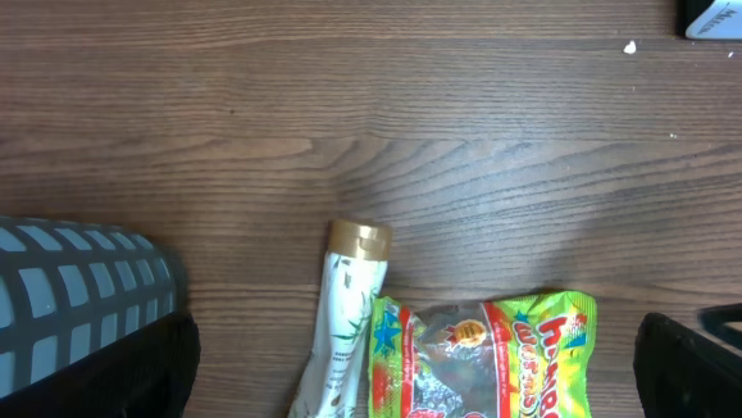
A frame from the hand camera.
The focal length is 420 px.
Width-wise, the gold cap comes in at 2.6 cm.
